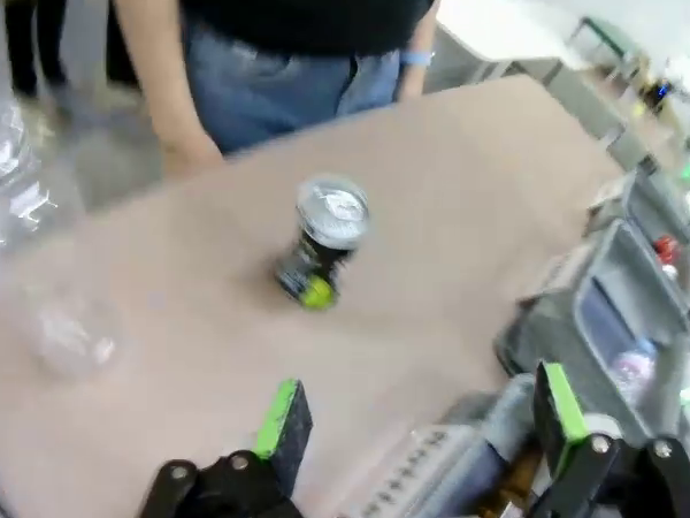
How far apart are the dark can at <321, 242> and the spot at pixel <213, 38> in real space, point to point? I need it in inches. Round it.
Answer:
15in
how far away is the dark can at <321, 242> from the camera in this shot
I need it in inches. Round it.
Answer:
12in
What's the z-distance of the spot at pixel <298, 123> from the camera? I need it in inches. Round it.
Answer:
24in
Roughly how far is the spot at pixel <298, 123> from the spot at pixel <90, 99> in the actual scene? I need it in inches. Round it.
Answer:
59in
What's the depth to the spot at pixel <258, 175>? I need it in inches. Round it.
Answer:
18in
